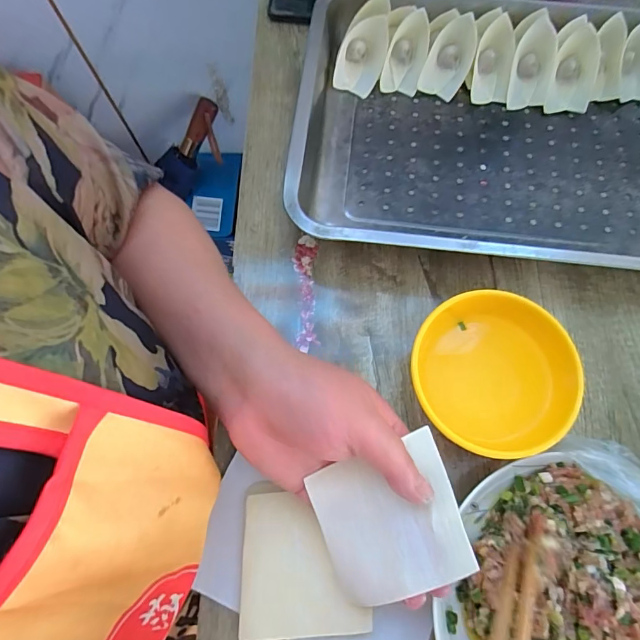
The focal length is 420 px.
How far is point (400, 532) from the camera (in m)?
0.23
